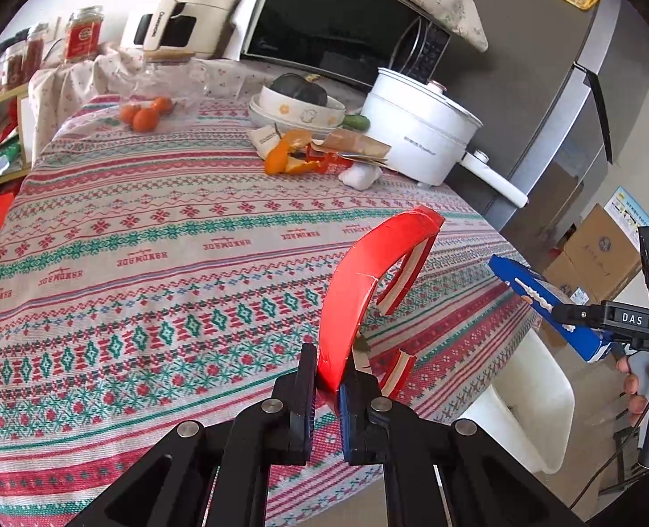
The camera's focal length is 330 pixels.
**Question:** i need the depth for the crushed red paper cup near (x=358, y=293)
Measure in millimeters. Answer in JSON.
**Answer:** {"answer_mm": 83}

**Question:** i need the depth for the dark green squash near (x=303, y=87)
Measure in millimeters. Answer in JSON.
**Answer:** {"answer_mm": 367}

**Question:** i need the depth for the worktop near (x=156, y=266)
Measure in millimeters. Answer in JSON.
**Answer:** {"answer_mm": 174}

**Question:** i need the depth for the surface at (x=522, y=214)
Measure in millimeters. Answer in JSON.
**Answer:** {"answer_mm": 602}

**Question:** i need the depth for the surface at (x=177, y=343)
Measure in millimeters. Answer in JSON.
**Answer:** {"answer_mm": 142}

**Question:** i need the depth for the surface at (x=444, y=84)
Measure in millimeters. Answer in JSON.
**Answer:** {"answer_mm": 687}

